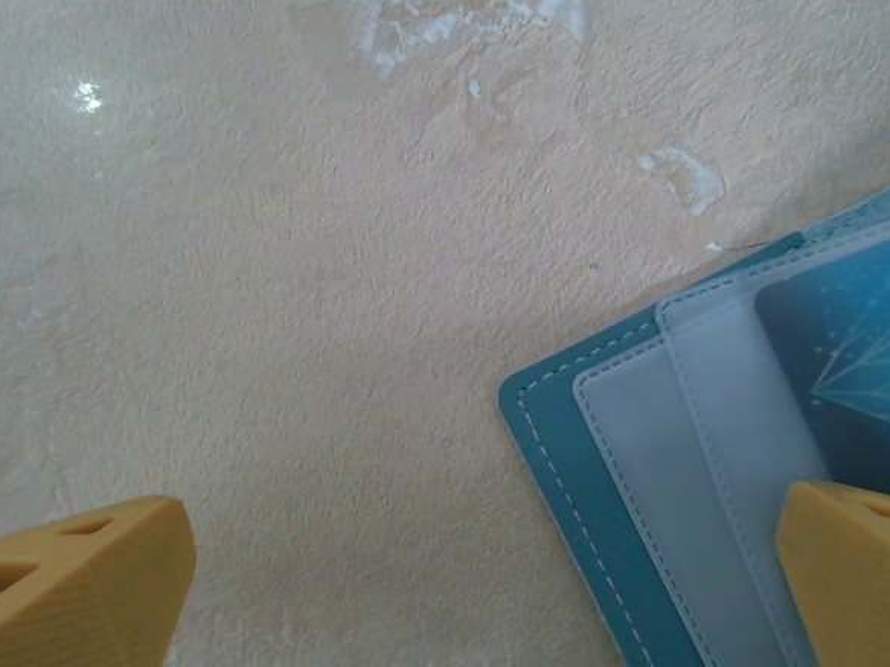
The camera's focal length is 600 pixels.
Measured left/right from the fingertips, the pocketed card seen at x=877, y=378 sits 57 millimetres right.
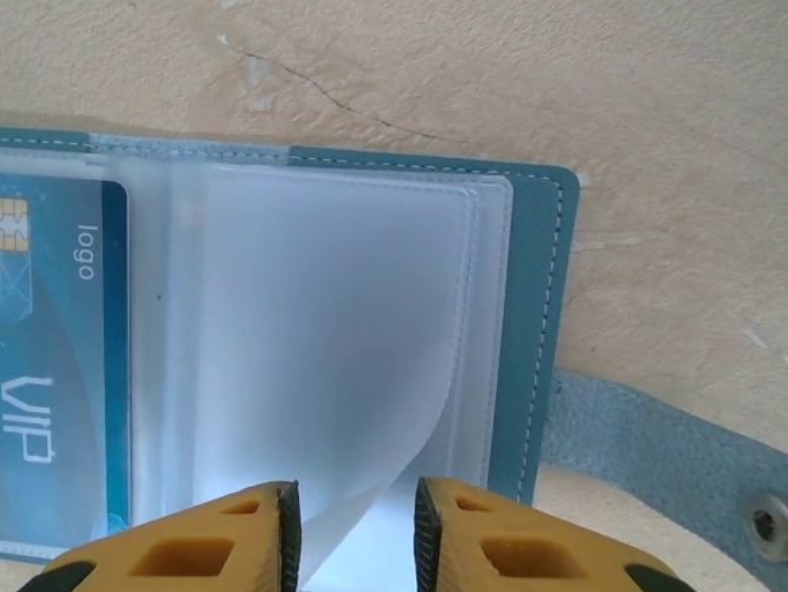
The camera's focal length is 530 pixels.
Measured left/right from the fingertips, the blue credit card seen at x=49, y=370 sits 69 millimetres left.
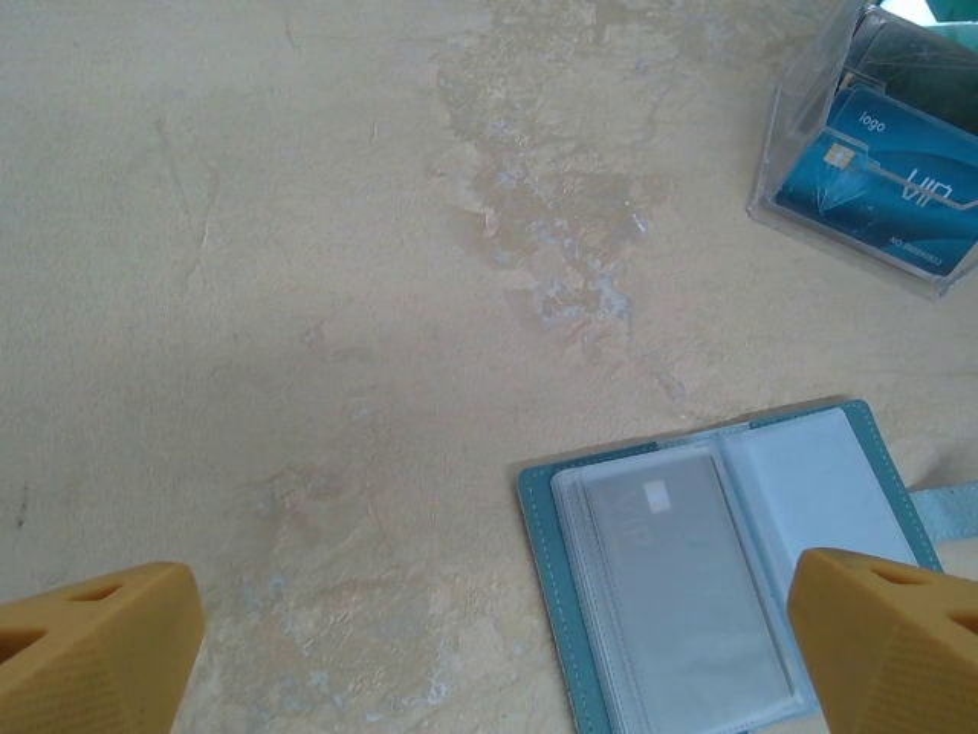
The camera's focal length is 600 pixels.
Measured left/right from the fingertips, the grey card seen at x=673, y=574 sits 65 millimetres right.
